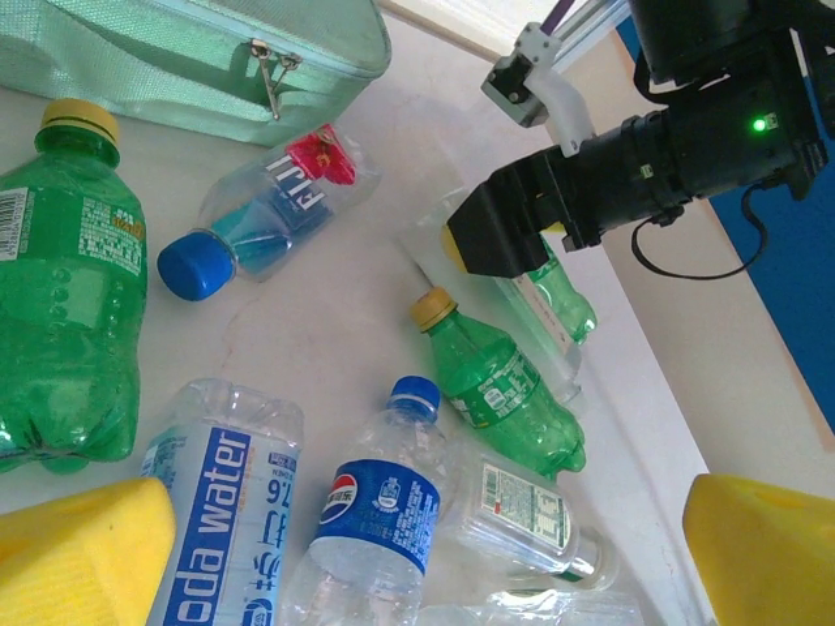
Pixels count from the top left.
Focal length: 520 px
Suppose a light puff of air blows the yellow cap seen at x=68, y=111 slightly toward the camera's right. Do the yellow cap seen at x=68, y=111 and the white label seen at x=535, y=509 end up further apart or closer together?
closer together
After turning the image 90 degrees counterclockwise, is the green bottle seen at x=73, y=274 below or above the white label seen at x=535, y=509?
below
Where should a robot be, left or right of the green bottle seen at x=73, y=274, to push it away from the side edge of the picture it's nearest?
left
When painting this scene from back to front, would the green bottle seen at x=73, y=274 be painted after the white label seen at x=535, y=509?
yes
